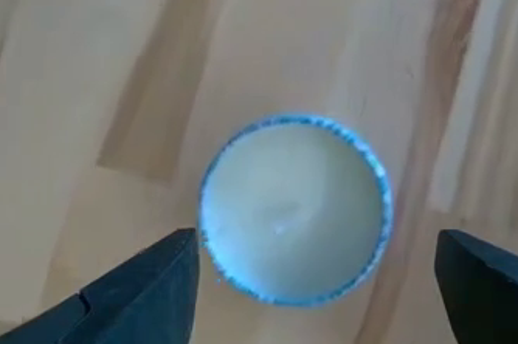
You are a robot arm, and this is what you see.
Operator: From the jaws, how far left or right is the low round cream-white cup at [295, 211]? Answer in a sentence.
Robot: Measured sideways from the fingers, the position of the low round cream-white cup at [295, 211] is 0.6 centimeters left.
Operator: How far in the gripper's pointing direction does the low round cream-white cup at [295, 211] lie beyond the fingertips? Answer in a sentence.
Robot: Only counting the approach direction, the low round cream-white cup at [295, 211] is forward of the fingertip plane by 4.9 centimeters.
